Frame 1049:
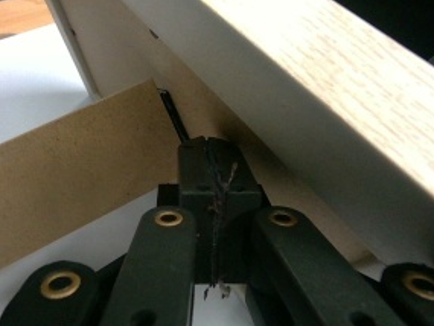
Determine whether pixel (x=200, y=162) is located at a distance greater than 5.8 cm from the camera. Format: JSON {"answer": true}
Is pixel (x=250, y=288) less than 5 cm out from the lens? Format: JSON {"answer": false}
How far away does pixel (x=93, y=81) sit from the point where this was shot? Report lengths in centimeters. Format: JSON {"answer_cm": 25.7}
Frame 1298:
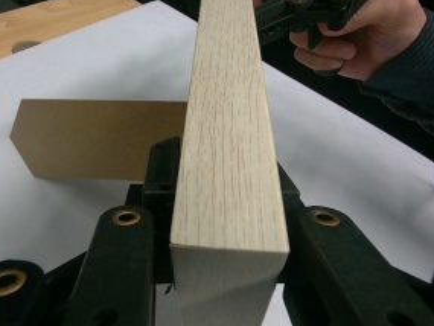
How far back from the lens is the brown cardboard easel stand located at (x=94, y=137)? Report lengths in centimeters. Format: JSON {"answer_cm": 22.2}
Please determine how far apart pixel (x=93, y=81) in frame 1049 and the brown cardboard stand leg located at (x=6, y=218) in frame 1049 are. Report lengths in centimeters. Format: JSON {"answer_cm": 13.8}
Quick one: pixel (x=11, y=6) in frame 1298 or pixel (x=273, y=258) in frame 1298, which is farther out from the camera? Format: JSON {"answer": "pixel (x=11, y=6) in frame 1298"}
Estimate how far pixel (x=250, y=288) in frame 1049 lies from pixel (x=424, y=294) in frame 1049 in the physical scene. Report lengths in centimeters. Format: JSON {"answer_cm": 3.6}
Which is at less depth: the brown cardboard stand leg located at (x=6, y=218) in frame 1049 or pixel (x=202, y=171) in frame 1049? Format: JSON {"answer": "pixel (x=202, y=171) in frame 1049"}
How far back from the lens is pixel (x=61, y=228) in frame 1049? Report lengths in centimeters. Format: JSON {"answer_cm": 19.3}
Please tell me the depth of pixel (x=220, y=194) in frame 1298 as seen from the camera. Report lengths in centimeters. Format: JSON {"answer_cm": 7.1}
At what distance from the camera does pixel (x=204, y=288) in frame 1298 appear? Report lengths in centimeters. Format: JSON {"answer_cm": 7.5}
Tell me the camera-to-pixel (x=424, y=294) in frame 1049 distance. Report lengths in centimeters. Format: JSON {"answer_cm": 6.1}
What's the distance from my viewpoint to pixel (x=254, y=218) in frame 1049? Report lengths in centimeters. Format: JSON {"answer_cm": 7.7}
